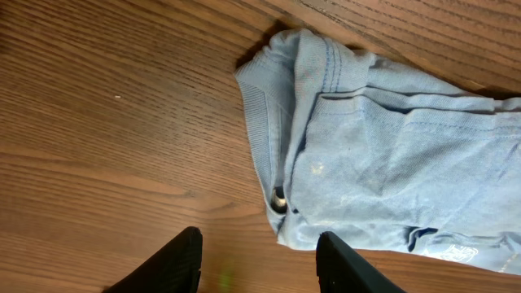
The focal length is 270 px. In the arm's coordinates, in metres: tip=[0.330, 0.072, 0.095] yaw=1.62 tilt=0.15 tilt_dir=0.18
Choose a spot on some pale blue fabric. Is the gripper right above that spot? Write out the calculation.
Pale blue fabric: at (387, 149)
Spot straight below the gripper: (257, 109)
Gap right in the image ≈ 0.088 m
Gap up in the image ≈ -0.020 m
Image right, in the arm's axes = (cos(yaw), sin(yaw)) = (cos(1.62), sin(1.62)) = (-0.049, 0.999)
Image up, in the arm's axes = (-sin(yaw), cos(yaw)) = (-0.999, -0.049)
Move = gap right × image right + gap up × image up = 0.088 × (-0.049, 0.999) + (-0.020) × (-0.999, -0.049) = (0.016, 0.089) m
Target = tip + move = (0.330, 0.072) + (0.016, 0.089) = (0.346, 0.161) m
Distance to move = √(0.016² + 0.089²) = 0.090 m
Lined up (within 0.02 m)? 0.090 ≥ 0.02, so no
